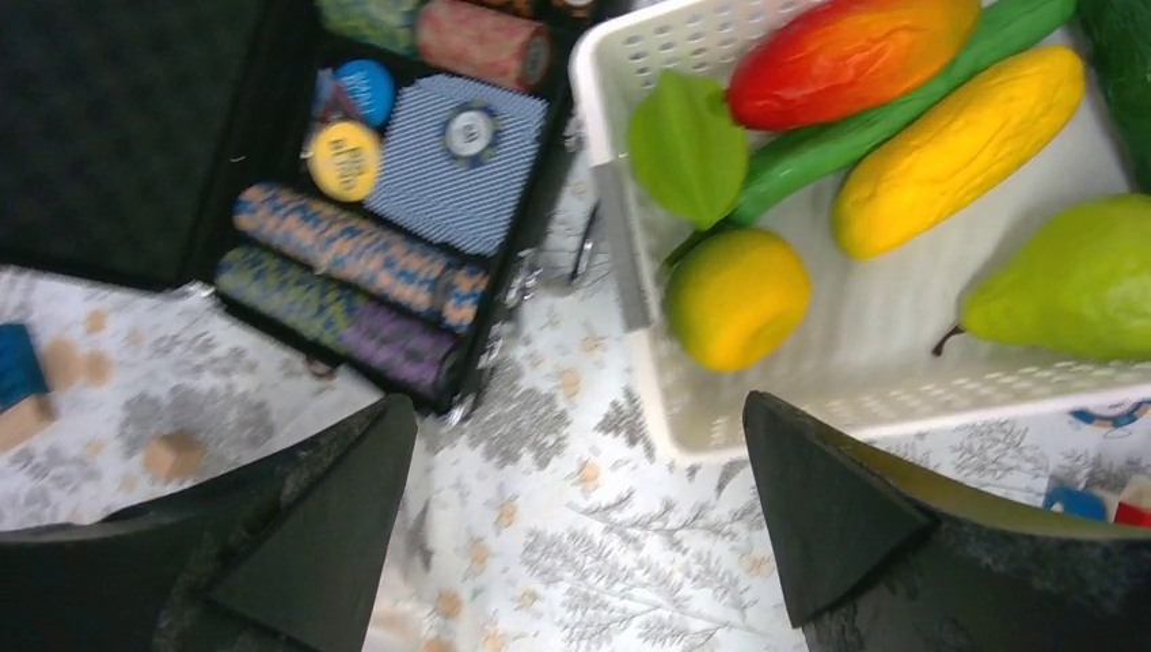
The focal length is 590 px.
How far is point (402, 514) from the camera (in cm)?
40.0
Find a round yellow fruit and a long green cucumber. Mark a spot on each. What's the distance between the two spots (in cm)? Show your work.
Round yellow fruit: pixel (737, 298), depth ≈ 27.1 cm
Long green cucumber: pixel (842, 143), depth ≈ 29.4 cm
Difference in the image plane ≈ 9.9 cm
Depth difference = 29.4 − 27.1 = 2.3 cm
Distance = √(difference in the image plane² + depth difference²) = √(9.9² + 2.3²) = 10.2 cm
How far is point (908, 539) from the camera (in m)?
0.07
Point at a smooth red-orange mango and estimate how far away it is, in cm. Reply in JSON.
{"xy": [847, 56], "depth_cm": 26.0}
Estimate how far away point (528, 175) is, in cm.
33.1
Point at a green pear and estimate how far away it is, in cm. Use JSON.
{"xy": [1072, 279], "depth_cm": 24.7}
